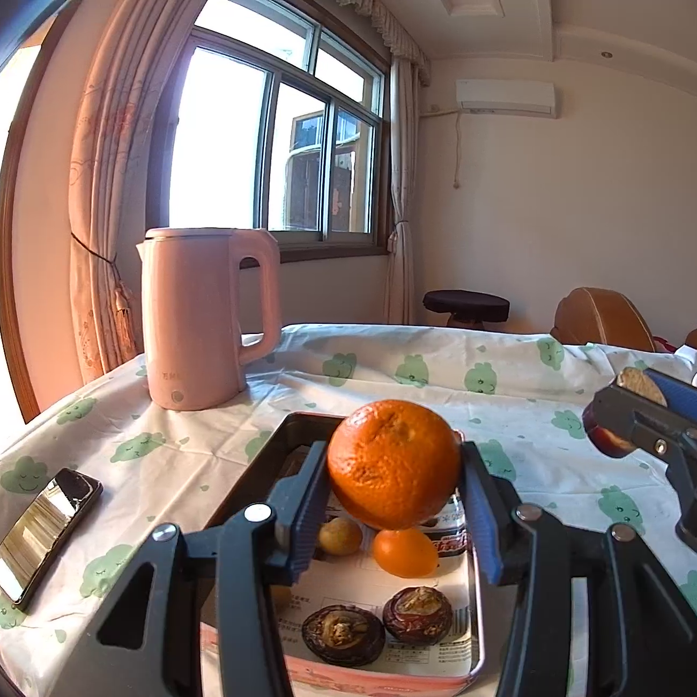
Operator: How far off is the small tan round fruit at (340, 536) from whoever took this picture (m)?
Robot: 0.179 m
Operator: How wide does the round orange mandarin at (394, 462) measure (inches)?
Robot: 1.7 in
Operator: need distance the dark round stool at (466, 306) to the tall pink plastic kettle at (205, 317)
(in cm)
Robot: 187.3 cm
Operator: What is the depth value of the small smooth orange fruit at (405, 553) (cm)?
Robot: 16.5 cm
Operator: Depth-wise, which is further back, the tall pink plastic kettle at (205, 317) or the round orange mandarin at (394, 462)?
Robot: the tall pink plastic kettle
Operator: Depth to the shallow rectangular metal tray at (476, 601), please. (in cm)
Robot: 12.2 cm
